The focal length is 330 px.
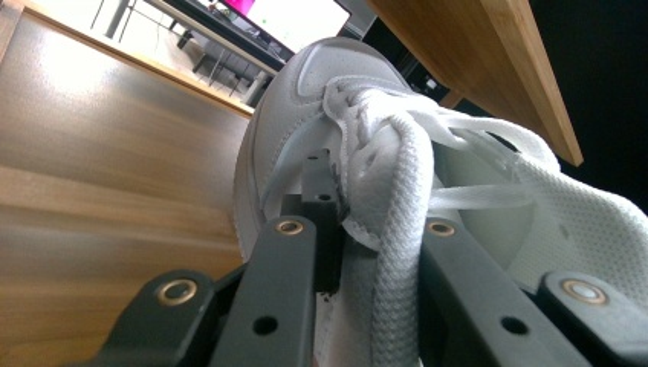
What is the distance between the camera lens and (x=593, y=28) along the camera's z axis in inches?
38.27

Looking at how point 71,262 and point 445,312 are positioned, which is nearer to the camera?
point 445,312

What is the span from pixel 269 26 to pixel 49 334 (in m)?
1.629

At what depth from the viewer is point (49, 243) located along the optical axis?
0.305 metres

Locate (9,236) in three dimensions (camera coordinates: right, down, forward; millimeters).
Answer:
(-276, 46, 289)

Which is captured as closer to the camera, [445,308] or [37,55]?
[445,308]

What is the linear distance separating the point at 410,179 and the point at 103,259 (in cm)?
35.3

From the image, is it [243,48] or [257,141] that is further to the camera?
[243,48]

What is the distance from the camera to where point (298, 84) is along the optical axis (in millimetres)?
169

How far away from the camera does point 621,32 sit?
3.122ft

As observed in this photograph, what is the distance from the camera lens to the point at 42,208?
12.83 inches

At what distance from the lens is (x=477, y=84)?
36.3 cm

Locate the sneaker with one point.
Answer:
(321, 84)

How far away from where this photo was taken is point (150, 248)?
378 mm

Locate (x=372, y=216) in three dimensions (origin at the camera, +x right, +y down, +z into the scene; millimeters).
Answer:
(13, 9, 88)

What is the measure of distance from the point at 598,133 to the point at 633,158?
0.406 feet

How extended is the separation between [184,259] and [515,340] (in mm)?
404

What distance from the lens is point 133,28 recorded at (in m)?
1.589
